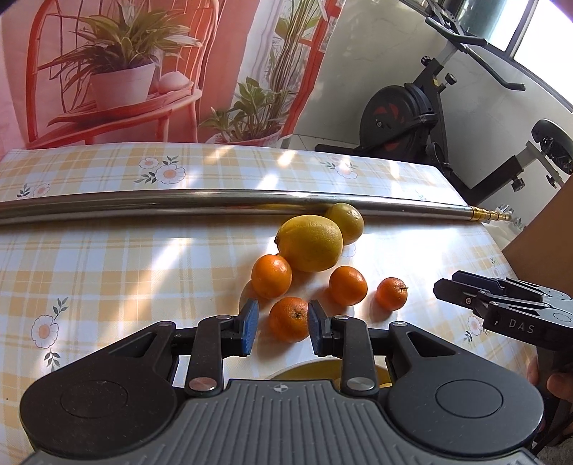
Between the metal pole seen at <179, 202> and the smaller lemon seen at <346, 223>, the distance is 6.9 inches.
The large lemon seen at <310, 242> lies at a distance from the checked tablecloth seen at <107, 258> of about 7.6 inches.
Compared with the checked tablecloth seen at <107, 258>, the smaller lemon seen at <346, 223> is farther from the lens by 2.5 inches.
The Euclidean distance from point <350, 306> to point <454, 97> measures 54.2 inches.
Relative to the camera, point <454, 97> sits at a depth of 39.7 inches.
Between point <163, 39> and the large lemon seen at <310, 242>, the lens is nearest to the large lemon seen at <310, 242>.
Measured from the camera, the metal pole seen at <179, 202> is 10.0 inches away.
